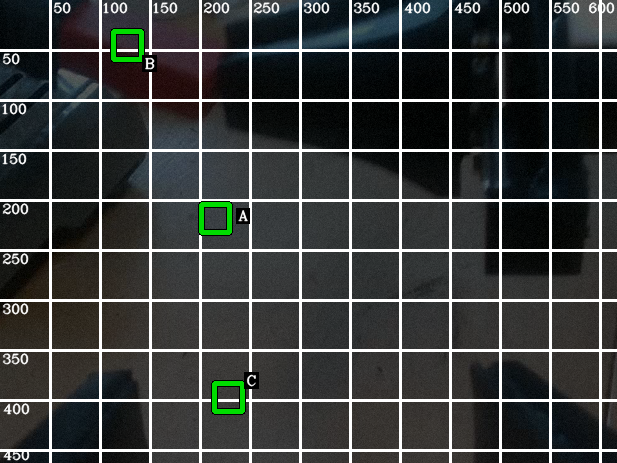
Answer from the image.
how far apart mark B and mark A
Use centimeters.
Around 17.4 centimeters

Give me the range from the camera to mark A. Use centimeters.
Around 38.4 centimeters

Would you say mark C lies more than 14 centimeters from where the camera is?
Yes

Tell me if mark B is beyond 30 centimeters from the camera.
No

